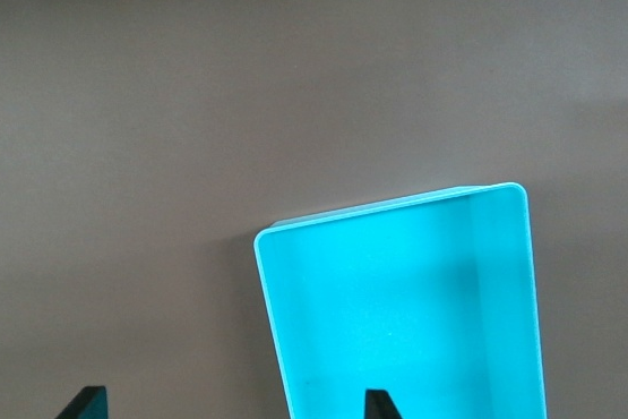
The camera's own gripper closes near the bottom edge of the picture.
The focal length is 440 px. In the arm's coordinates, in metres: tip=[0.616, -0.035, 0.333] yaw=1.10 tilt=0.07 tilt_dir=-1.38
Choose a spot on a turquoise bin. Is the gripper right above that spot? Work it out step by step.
Turquoise bin: at (403, 297)
Where the gripper would land: (271, 252)
Gap right in the image ≈ 0.149 m
Gap up in the image ≈ -0.061 m
Image right, in the arm's axes = (cos(yaw), sin(yaw)) = (cos(1.10), sin(1.10)) = (0.454, 0.891)
Image up, in the arm's axes = (-sin(yaw), cos(yaw)) = (-0.891, 0.454)
Move = gap right × image right + gap up × image up = 0.149 × (0.454, 0.891) + (-0.061) × (-0.891, 0.454) = (0.122, 0.105) m
New position = tip + move = (0.616, -0.035) + (0.122, 0.105) = (0.738, 0.070) m
Distance to move = √(0.122² + 0.105²) = 0.161 m
Lined up (within 0.02 m)? 0.161 ≥ 0.02, so no
